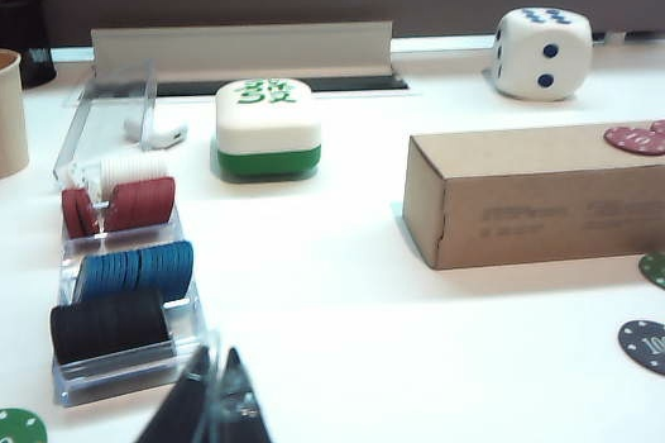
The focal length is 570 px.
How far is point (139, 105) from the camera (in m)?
0.596
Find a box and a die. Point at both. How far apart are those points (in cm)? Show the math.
Box: at (539, 191), depth ≈ 35.2 cm
Die: at (541, 55), depth ≈ 59.1 cm
Offset in the image plane ≈ 16.5 cm
Depth offset = 59.1 − 35.2 = 23.9 cm
Straight-line distance = √(offset in the image plane² + depth offset²) = √(16.5² + 23.9²) = 29.0 cm
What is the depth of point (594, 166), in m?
0.352
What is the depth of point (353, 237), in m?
0.401
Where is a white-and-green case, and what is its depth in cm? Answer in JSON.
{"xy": [267, 127], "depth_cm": 44.7}
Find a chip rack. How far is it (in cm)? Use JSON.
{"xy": [123, 305], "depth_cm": 28.8}
